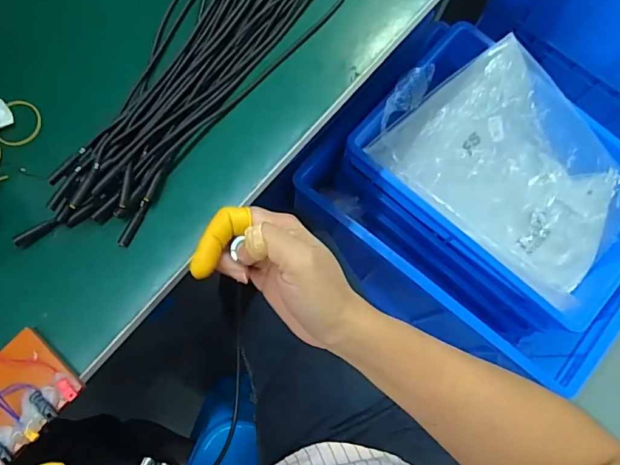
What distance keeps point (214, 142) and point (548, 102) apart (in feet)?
1.857

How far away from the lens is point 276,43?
47.1 centimetres

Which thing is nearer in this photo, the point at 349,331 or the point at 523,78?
the point at 349,331

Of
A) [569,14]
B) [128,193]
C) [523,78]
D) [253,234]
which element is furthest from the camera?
[569,14]

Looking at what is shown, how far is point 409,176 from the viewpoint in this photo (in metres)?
0.756

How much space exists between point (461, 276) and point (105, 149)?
2.020 ft

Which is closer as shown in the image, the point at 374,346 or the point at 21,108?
the point at 374,346

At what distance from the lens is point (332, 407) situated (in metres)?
0.508

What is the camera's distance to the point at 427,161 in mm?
757

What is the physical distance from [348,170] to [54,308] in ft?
1.733

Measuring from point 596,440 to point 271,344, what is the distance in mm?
330

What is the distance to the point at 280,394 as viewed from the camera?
0.538m

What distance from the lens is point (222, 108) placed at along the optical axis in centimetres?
44.5

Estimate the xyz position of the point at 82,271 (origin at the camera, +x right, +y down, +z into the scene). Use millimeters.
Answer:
(-201, 34, 387)

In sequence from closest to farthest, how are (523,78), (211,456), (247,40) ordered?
(247,40)
(211,456)
(523,78)

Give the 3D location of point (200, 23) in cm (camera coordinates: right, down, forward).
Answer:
(-11.1, -20.6, 46.2)

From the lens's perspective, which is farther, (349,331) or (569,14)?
(569,14)

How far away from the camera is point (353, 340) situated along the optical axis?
0.324 meters

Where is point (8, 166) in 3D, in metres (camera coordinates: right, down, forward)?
(-0.283, -0.062, 0.412)

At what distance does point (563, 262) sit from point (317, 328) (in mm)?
581

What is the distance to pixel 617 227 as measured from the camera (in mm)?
768

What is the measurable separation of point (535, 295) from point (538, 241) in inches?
4.61

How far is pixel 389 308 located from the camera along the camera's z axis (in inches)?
35.81
